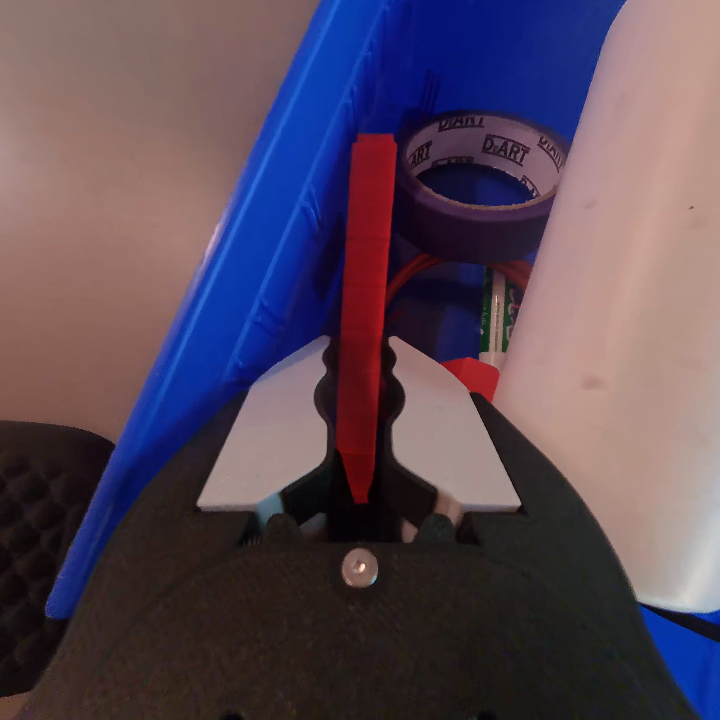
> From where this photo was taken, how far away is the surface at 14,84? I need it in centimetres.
20.8 centimetres.
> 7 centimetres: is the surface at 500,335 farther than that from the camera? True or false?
True.
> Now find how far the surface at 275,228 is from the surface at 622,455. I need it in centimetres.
11.9 centimetres.
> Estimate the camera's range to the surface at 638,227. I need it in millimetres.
83 millimetres.
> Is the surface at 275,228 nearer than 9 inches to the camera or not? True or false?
True.
